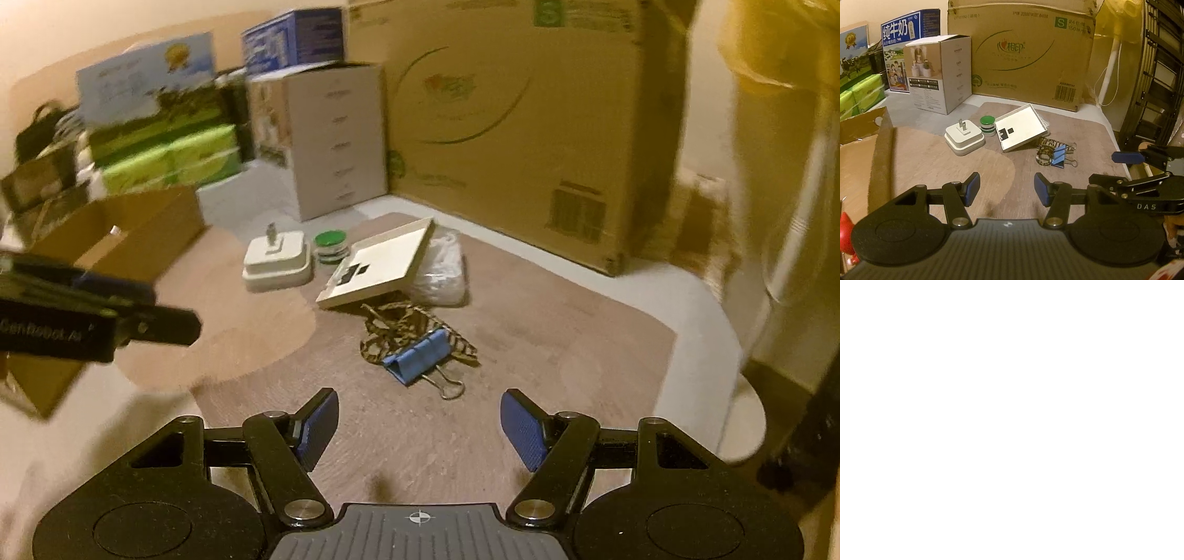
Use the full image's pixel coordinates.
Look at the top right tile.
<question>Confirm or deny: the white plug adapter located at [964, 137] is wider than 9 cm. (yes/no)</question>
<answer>No.</answer>
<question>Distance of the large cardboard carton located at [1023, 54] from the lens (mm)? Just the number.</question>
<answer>367</answer>
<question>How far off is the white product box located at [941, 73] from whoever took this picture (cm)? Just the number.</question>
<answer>30.7</answer>
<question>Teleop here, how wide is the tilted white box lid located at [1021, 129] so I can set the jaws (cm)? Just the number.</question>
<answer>9.1</answer>
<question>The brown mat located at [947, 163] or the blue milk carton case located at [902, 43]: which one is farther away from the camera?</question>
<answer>blue milk carton case</answer>
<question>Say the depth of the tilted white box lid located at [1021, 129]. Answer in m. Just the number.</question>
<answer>0.307</answer>
